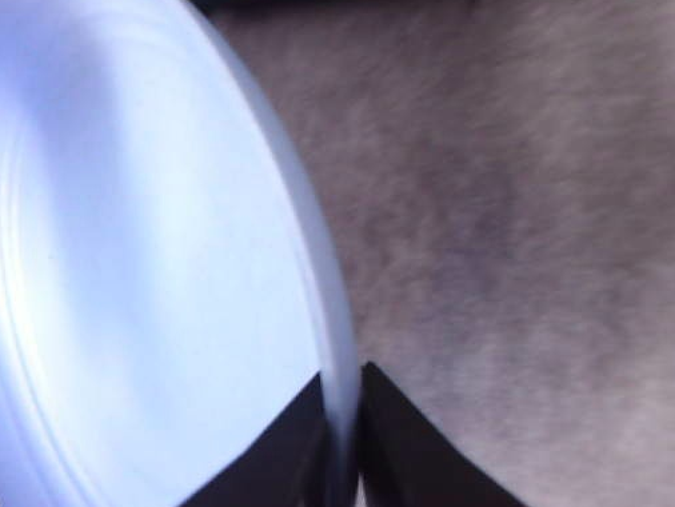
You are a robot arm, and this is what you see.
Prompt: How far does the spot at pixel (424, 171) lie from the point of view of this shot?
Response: 20.8 centimetres

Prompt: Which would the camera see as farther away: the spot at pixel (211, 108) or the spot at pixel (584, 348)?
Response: the spot at pixel (584, 348)

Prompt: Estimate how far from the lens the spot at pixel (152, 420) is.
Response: 17.8 centimetres

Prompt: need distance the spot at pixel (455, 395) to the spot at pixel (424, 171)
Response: 7.6 centimetres

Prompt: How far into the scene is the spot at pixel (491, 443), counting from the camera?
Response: 19.0 centimetres

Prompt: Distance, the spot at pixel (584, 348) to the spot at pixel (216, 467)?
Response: 10.7 centimetres

